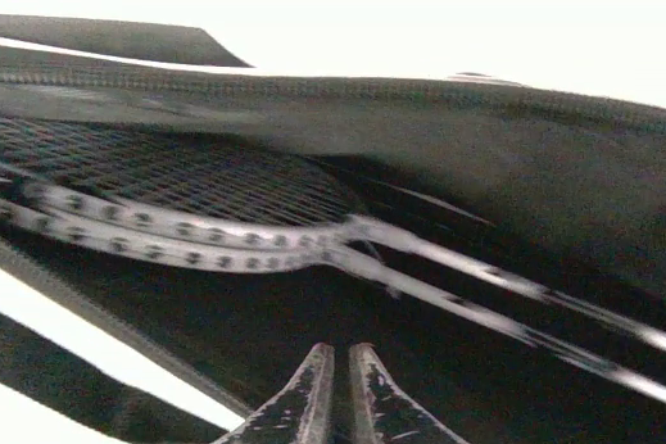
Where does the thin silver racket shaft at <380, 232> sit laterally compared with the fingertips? right 0.4 inches
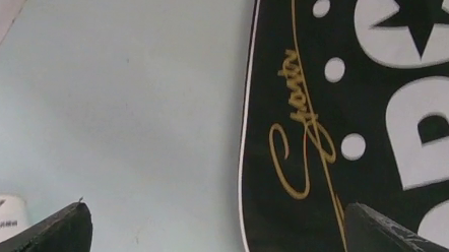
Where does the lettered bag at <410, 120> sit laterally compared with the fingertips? right 5.7 inches
